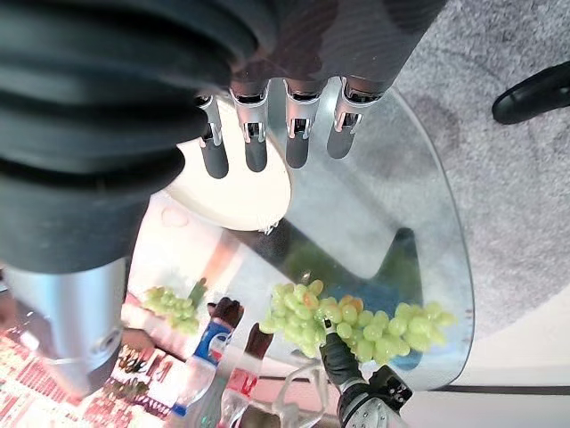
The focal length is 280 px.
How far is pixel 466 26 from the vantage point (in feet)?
1.578

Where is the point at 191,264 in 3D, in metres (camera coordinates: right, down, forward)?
(-0.173, 0.078, 0.606)

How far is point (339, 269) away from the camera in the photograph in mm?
420

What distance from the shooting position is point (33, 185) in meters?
0.045

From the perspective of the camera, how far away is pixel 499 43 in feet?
1.578

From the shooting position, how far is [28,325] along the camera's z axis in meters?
0.065

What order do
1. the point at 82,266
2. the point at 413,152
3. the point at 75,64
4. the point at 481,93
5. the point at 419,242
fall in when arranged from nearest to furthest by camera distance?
the point at 75,64 → the point at 82,266 → the point at 413,152 → the point at 419,242 → the point at 481,93

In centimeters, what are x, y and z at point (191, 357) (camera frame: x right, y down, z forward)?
(-17.0, 27.3, 60.0)

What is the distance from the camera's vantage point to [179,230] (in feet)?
1.721

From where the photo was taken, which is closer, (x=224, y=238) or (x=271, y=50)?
(x=271, y=50)

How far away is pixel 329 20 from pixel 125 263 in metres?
0.077

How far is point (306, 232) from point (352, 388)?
215mm

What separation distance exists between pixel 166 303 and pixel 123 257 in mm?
782

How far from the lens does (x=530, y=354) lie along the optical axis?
3.419 feet

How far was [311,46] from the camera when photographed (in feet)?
0.243

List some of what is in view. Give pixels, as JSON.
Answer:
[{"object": "plate", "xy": [241, 191]}]

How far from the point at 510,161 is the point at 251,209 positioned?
60.1cm

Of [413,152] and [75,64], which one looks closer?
[75,64]
